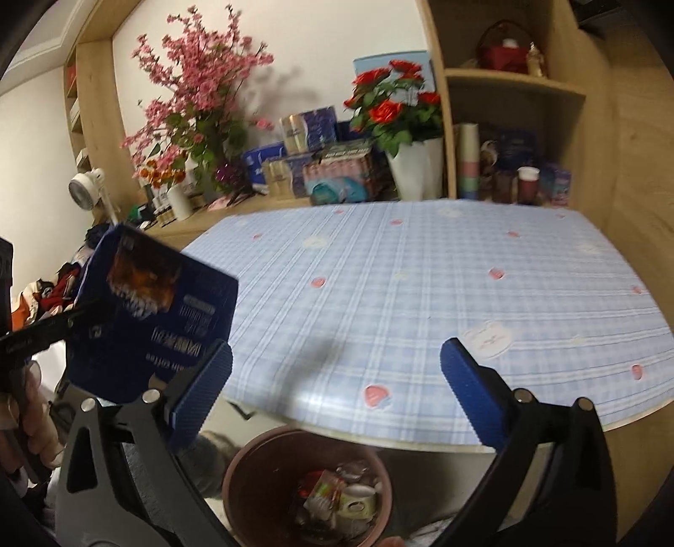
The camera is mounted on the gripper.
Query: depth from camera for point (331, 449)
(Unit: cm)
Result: roughly 41.8 centimetres
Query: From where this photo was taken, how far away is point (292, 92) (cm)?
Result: roughly 92.5 centimetres
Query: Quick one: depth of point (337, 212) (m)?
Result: roughly 0.693 metres
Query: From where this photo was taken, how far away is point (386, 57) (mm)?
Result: roughly 664 millimetres
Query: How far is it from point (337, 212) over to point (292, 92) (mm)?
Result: roughly 686 millimetres
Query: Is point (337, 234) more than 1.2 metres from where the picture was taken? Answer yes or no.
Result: no
